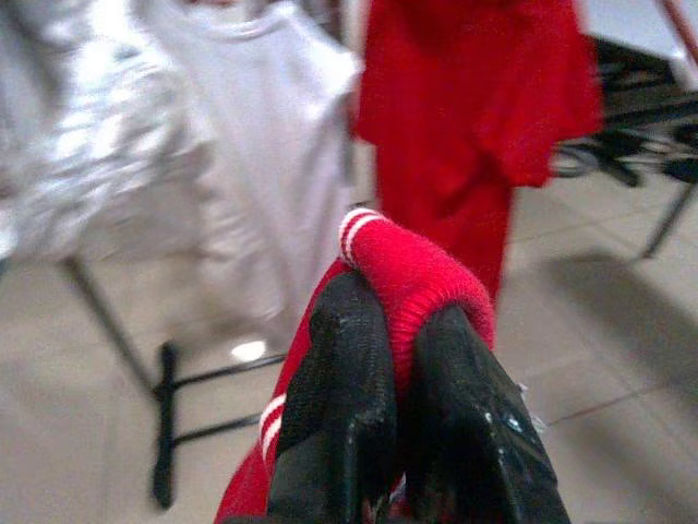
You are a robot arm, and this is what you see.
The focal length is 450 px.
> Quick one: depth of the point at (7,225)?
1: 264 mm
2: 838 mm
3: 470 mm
3
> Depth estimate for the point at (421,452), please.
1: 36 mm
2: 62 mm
2
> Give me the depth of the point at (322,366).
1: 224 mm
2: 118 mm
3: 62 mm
3
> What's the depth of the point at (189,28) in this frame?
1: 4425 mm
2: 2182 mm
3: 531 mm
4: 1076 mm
3
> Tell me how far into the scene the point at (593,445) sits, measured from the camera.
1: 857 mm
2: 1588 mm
1
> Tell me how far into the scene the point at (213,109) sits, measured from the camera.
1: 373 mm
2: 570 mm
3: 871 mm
2
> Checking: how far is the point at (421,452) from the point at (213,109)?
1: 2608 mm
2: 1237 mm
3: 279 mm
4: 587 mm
4
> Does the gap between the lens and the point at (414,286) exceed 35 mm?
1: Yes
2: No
1
